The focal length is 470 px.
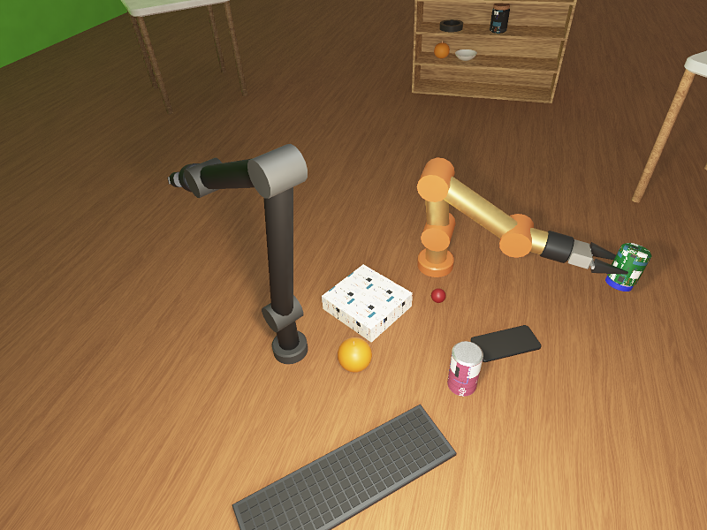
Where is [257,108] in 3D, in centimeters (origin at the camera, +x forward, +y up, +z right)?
(229.2, 76.0, -46.4)

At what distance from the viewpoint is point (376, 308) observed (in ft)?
3.977

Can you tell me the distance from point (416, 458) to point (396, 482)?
64 mm

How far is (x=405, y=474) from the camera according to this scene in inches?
36.57

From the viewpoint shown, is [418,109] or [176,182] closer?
[176,182]

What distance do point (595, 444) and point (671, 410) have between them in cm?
20.3

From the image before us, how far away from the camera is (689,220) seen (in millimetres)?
1501

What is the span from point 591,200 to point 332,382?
110.1 cm

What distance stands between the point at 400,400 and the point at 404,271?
42.9 centimetres

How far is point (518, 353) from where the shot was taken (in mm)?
1145

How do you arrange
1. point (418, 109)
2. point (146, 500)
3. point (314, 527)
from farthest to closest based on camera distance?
point (418, 109) → point (146, 500) → point (314, 527)

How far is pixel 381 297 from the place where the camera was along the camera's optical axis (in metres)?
1.241

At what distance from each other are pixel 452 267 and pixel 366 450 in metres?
0.610

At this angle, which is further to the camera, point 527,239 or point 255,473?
point 527,239

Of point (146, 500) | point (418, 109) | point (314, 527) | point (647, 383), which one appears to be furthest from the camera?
point (418, 109)

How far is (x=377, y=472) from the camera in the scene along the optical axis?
36.94 inches

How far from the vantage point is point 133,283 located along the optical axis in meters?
1.404

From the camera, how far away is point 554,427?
1.005 meters

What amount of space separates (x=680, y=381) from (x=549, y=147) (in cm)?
108.6

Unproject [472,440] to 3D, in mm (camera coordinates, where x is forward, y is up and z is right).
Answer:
(993, -368, 249)

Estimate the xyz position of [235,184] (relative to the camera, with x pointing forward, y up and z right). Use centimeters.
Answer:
(86.1, 14.7, -21.5)

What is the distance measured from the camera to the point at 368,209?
5.330 feet
